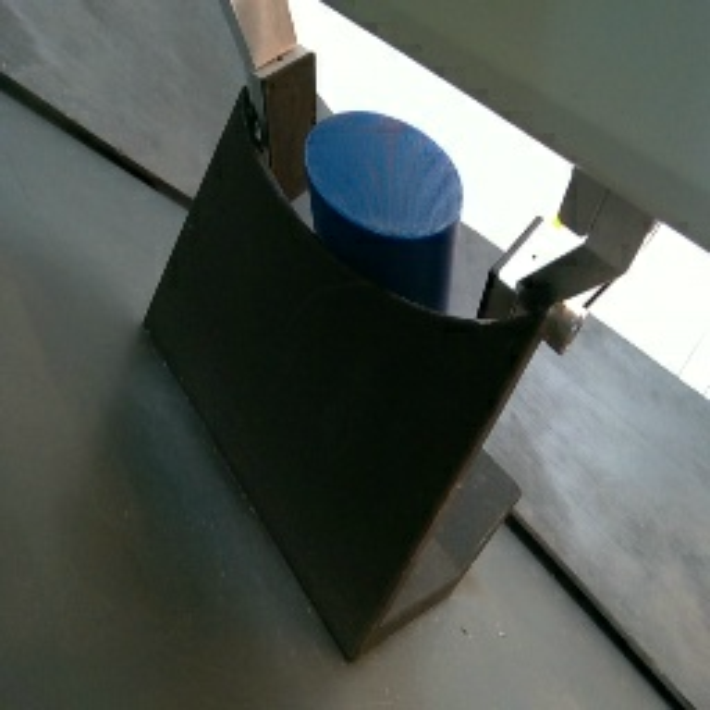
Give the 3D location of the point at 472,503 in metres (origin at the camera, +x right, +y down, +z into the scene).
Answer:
(0.052, 0.045, 0.178)

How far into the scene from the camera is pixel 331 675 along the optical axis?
9.5 centimetres

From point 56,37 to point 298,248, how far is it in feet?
0.94

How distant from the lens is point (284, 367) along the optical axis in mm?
124

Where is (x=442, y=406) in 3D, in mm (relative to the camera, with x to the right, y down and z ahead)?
(22, 8, 99)

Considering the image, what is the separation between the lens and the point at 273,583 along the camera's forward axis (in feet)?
0.34

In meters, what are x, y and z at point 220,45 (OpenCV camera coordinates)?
(-0.125, -0.232, 0.427)

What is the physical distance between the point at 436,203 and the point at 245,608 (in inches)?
3.61

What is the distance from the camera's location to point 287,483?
11.9cm

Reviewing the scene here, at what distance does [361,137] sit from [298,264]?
0.121ft

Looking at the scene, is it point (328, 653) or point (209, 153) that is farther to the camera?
point (209, 153)

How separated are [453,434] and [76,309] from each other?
4.75 inches

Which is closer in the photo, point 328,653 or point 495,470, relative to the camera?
point 328,653

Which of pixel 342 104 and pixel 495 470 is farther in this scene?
pixel 342 104

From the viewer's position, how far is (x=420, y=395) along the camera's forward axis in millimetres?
102

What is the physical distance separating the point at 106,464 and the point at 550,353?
364 millimetres

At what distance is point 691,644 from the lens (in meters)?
0.25

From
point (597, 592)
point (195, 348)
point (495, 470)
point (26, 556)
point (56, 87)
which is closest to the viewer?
point (26, 556)

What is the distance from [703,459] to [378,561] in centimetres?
34.0

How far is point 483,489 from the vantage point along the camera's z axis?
0.593 ft

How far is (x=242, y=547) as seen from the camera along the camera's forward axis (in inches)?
4.22

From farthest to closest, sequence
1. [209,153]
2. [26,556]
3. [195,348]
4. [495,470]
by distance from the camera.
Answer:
1. [209,153]
2. [495,470]
3. [195,348]
4. [26,556]

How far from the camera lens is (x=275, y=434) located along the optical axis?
0.405ft
